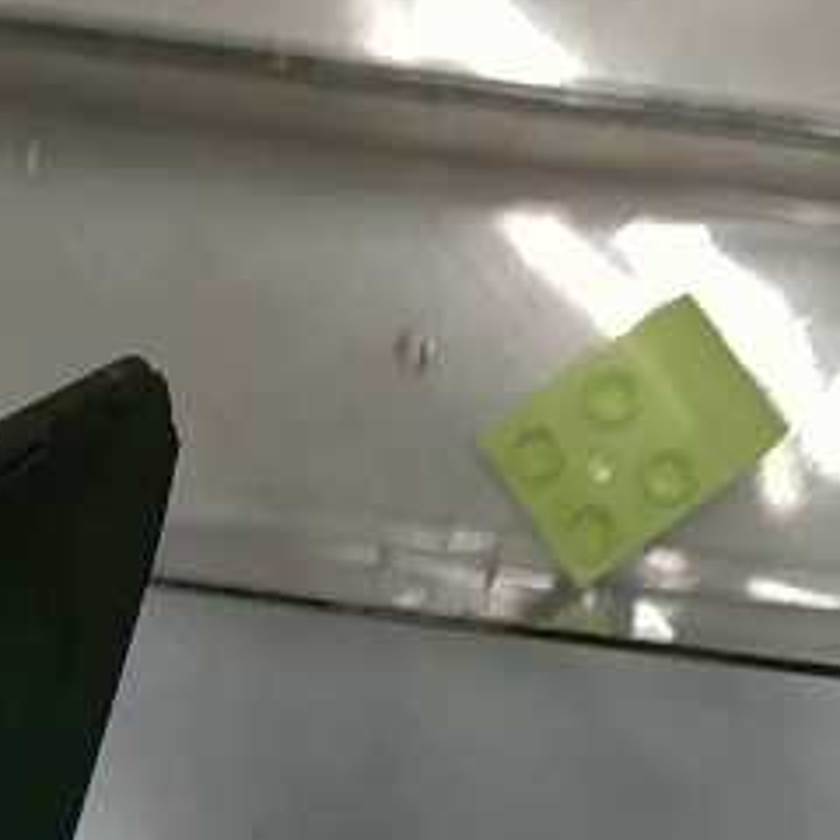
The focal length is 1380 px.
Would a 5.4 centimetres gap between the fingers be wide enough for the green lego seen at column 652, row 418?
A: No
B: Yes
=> B
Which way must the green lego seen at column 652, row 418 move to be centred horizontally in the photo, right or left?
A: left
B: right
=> A
